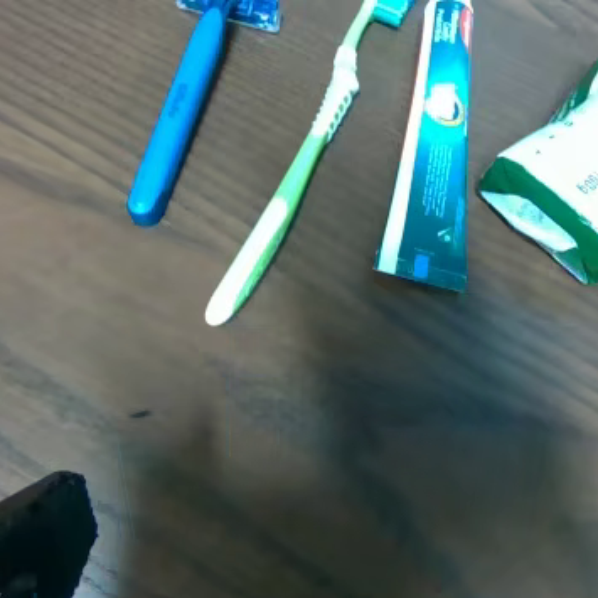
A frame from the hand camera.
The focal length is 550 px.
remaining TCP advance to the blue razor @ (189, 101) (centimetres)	14.0
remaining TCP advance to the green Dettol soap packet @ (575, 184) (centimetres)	11.2
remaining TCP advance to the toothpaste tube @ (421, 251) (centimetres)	10.9
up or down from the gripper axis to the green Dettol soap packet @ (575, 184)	up
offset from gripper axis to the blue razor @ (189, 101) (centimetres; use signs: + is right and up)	-5.3, 5.1
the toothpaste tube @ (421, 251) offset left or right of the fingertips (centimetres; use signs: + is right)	3.0
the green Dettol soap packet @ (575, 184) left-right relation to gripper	right
